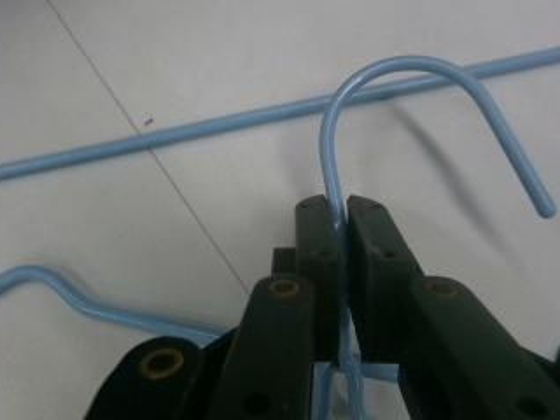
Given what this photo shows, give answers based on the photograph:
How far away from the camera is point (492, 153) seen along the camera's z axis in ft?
0.394

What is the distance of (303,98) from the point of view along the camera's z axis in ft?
0.419

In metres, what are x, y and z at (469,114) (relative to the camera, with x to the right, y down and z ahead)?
(0.064, -0.032, 0.123)

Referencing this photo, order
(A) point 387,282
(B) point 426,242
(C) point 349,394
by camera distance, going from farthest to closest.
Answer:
1. (B) point 426,242
2. (C) point 349,394
3. (A) point 387,282

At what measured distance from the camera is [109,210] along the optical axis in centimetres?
12.4

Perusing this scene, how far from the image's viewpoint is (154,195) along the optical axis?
12.4 centimetres

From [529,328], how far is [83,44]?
0.569 feet

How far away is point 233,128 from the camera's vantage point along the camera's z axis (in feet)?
0.417

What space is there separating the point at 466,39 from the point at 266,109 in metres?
0.075

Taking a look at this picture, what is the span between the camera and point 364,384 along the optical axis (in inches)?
3.78

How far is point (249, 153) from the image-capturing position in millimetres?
125

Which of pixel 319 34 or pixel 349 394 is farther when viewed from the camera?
pixel 319 34

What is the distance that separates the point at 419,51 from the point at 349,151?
0.147ft

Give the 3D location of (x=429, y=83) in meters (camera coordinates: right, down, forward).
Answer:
(0.051, -0.043, 0.126)

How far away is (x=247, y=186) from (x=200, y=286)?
34 mm

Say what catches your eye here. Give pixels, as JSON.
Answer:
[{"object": "blue hanger", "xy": [420, 86]}]

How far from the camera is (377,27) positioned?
132 millimetres
